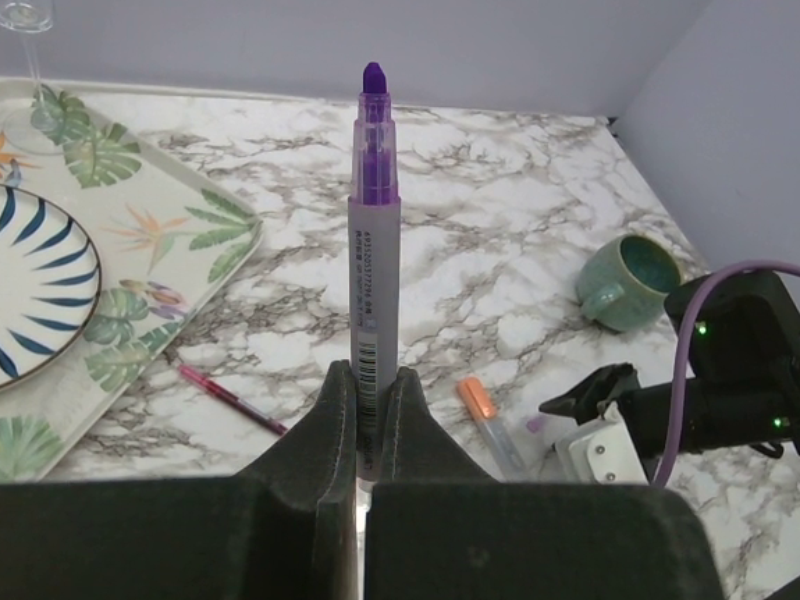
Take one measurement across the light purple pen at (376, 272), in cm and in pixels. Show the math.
Real size ~ 1.0 cm
Edge pixels: (349, 272), (398, 272)
Size in the image = 398 - 349 = 49 px
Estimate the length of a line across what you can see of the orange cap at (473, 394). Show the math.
Real size ~ 4.3 cm
Edge pixels: (465, 379), (487, 419)
Size in the image = sqrt((487 - 465)**2 + (419 - 379)**2) = 46 px
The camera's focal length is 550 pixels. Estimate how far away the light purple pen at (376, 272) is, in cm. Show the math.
Distance = focal length * real size / size in the image = 550 * 1.0 / 49 = 11.2 cm
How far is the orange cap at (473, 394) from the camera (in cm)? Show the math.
Distance = focal length * real size / size in the image = 550 * 4.3 / 46 = 51.4 cm
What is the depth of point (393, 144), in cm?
10.6
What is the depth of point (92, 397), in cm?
41.3
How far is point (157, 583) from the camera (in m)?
0.030
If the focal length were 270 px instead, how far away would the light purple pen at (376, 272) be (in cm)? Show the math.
Distance = focal length * real size / size in the image = 270 * 1.0 / 49 = 5.5 cm
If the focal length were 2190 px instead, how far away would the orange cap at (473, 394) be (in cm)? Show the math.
Distance = focal length * real size / size in the image = 2190 * 4.3 / 46 = 204.7 cm
